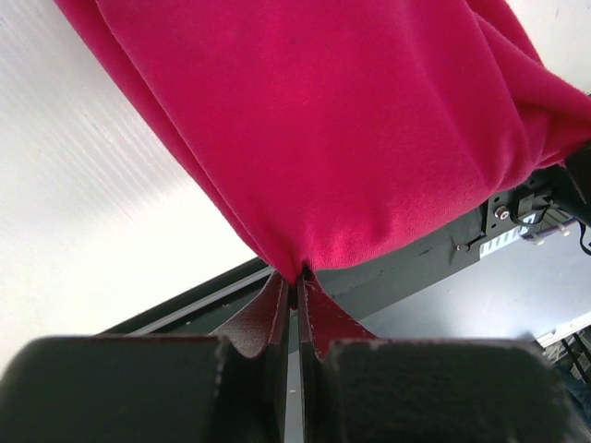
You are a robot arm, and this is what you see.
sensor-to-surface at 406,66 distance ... 13.3 centimetres.
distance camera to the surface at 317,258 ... 13.1 centimetres.
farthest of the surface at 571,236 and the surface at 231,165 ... The surface at 571,236.
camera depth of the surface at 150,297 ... 30.2 centimetres.
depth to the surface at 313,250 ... 12.9 centimetres.
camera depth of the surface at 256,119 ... 13.4 centimetres.
